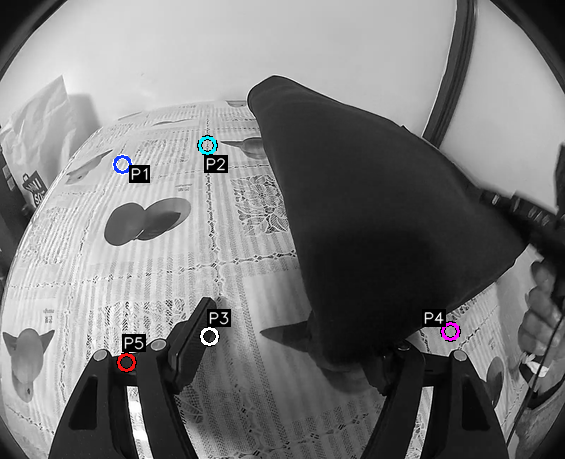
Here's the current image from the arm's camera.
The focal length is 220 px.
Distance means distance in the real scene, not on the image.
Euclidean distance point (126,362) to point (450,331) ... 20.9 cm
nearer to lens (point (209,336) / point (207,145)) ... point (209,336)
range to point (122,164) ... 21.0 cm
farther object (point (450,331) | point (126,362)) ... point (450,331)
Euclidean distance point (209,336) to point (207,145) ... 23.3 cm
